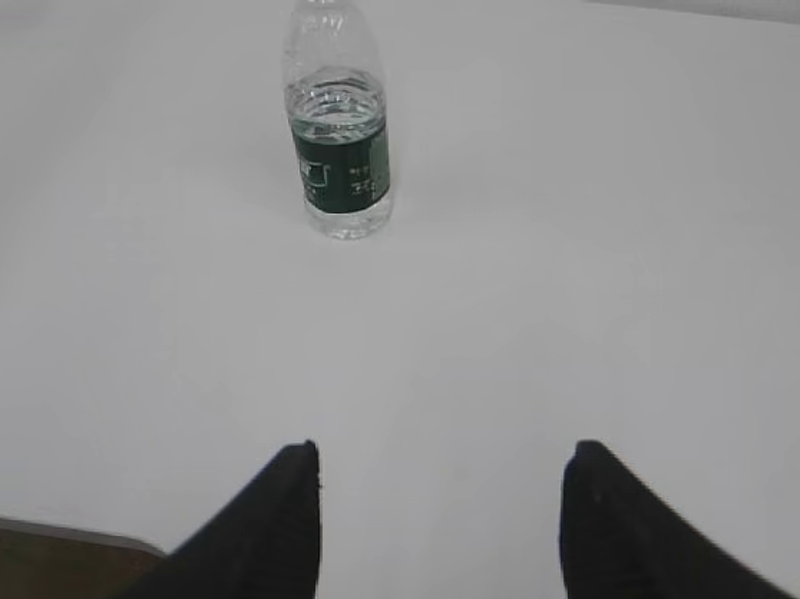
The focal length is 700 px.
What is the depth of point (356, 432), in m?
0.38
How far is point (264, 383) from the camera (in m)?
0.40
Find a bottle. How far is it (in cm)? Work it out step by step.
Position in the image: (337, 136)
Opposite edges: (289, 122), (386, 114)
Apparent size = √((386 − 289)² + (122 − 114)²) = 97 px
Real size ≈ 5.7 cm
Depth = focal length × real size / apparent size = 700 × 5.7 / 97 = 41.1 cm
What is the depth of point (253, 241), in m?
0.47
